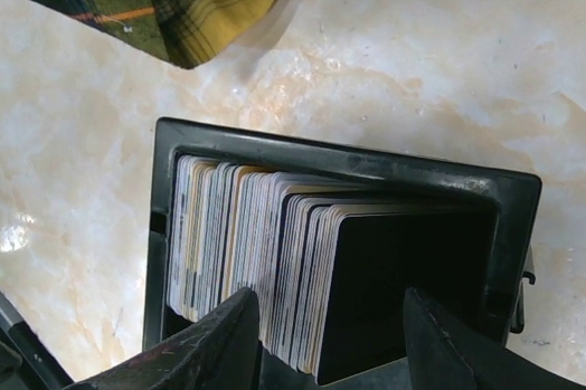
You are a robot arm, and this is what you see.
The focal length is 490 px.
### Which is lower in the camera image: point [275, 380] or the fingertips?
Point [275, 380].

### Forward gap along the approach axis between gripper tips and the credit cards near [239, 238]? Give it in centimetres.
1.6 cm.

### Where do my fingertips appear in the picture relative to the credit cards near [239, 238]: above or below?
Below.

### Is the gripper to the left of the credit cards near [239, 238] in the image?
No

